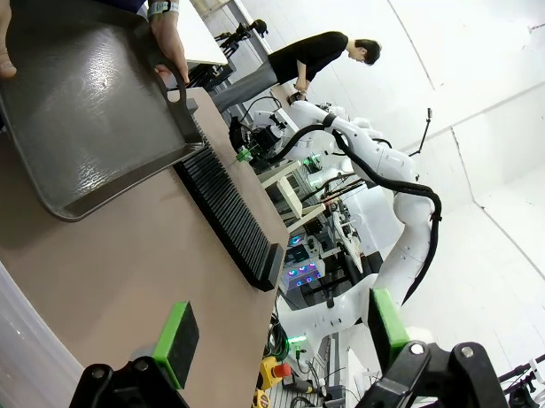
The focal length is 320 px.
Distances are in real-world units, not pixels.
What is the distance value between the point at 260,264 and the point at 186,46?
779mm

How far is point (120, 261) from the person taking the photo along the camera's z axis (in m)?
0.414

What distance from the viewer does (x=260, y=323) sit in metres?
0.689

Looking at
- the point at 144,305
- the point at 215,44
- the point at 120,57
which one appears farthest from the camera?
the point at 215,44

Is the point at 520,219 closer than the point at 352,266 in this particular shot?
No

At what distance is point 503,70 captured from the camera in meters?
3.439

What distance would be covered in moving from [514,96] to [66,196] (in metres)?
5.226

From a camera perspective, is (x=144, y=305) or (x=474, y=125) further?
(x=474, y=125)

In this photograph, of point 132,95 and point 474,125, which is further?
point 474,125

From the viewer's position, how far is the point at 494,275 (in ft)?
9.767

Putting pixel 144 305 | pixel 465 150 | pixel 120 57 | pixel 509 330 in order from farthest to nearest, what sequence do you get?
pixel 465 150
pixel 509 330
pixel 120 57
pixel 144 305

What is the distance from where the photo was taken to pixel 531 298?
2.405 metres

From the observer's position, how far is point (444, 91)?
12.351 ft

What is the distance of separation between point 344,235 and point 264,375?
81.86 inches

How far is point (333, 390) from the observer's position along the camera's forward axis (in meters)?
1.190

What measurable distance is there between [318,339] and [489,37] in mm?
4579

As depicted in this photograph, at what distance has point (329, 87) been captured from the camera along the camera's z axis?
3.982 metres

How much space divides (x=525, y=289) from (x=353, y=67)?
3.366 metres

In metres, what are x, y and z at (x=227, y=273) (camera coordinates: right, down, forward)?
(-0.095, 0.145, 0.660)

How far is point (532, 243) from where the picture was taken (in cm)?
294.8

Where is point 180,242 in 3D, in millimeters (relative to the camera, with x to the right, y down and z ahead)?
(-168, 69, 565)

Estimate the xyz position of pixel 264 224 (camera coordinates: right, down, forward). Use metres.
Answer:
(-0.023, 0.060, 0.942)

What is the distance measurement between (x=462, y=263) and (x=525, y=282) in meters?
0.930
